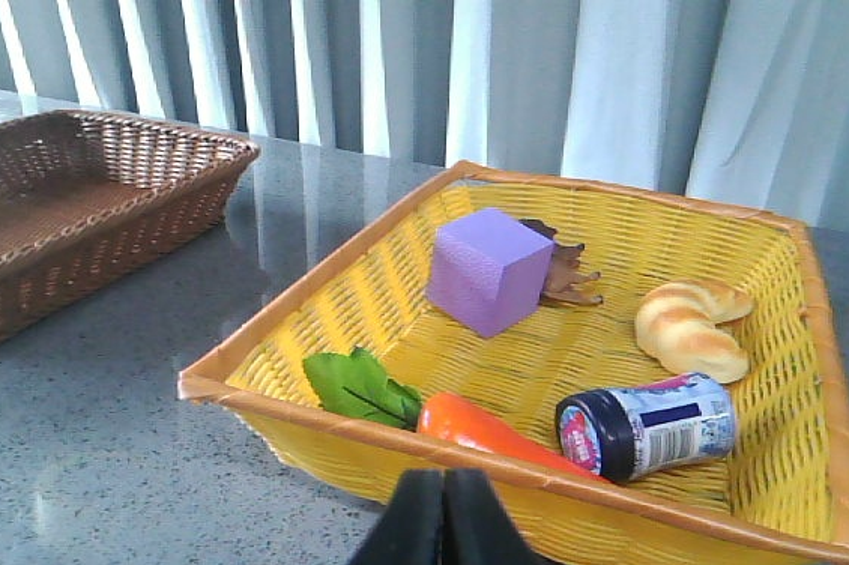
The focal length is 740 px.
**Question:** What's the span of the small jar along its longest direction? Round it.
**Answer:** Looks like 4 inches.

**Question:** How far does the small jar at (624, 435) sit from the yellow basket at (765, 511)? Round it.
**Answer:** Best guess: 3 inches.

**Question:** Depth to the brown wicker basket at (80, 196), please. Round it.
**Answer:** 27 inches or so.

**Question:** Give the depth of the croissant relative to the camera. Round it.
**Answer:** Roughly 19 inches from the viewpoint.

